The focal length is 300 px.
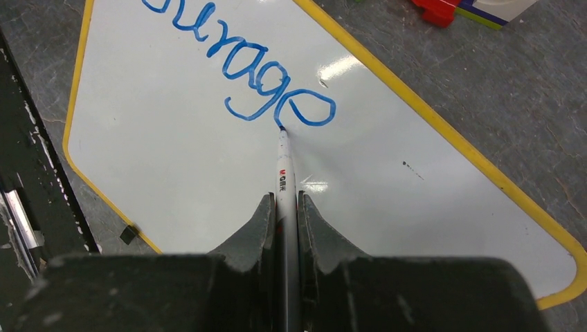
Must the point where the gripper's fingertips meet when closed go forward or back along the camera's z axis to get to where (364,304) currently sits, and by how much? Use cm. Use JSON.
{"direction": "back", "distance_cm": 11.6}

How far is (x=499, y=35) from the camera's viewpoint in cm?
36.8

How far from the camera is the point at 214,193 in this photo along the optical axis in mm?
236

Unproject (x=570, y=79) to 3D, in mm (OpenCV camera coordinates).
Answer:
(343, -108, 367)

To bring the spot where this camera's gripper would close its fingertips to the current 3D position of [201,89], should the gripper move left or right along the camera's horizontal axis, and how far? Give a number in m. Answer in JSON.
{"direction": "left", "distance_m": 0.060}

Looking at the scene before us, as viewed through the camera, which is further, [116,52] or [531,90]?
[531,90]

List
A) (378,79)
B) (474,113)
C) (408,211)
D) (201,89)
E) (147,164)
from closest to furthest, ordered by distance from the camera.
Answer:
(378,79) → (408,211) → (201,89) → (147,164) → (474,113)

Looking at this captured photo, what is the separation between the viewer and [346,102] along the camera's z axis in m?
0.164

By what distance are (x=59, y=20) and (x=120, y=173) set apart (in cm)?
22.6

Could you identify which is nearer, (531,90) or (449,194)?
(449,194)

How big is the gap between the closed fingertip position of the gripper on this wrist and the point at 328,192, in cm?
4.8

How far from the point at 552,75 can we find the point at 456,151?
1.105 feet

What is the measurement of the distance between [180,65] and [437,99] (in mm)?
296

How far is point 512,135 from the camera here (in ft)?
1.177

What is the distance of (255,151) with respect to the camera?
0.202m

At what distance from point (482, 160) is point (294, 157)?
10.3 centimetres

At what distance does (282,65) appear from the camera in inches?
6.73

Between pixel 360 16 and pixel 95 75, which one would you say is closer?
pixel 95 75

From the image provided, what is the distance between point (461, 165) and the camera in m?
0.153

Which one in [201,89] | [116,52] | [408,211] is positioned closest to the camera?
[408,211]

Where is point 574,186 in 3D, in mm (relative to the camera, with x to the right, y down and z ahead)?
(340, 23, 356)

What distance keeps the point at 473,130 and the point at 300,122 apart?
279 mm

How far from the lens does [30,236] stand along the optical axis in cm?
33.1

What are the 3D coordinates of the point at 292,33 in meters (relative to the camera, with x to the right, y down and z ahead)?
(0.000, -0.073, 0.162)

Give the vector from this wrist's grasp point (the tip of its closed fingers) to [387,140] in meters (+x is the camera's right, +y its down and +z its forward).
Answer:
(0.054, -0.031, 0.014)

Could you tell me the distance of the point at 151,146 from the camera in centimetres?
24.7

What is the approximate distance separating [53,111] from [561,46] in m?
0.619
